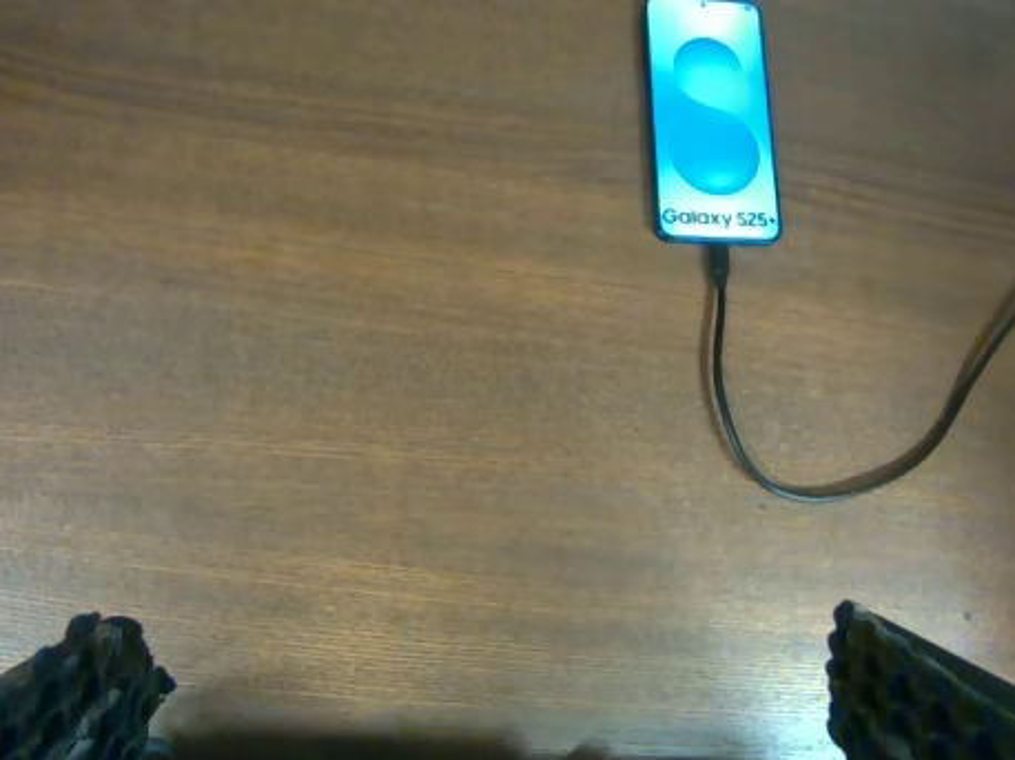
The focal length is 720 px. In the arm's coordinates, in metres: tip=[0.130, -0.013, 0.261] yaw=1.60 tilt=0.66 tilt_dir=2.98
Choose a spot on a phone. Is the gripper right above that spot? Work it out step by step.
Phone: at (710, 98)
Spot straight below the gripper: (414, 570)
Error right in the picture ≈ 0.166 m
Error up in the picture ≈ 0.276 m
Picture right, in the arm's axes = (cos(yaw), sin(yaw)) = (cos(1.60), sin(1.60)) = (-0.029, 1.000)
Picture up, in the arm's axes = (-sin(yaw), cos(yaw)) = (-1.000, -0.029)
Move = error right × picture right + error up × picture up = 0.166 × (-0.029, 1.000) + 0.276 × (-1.000, -0.029) = (-0.281, 0.158) m
Goal = tip + move = (0.130, -0.013) + (-0.281, 0.158) = (-0.151, 0.145) m
Length of the move = √((-0.281)² + 0.158²) = 0.322 m
Lined up (within 0.02 m)? 0.322 ≥ 0.02, so no
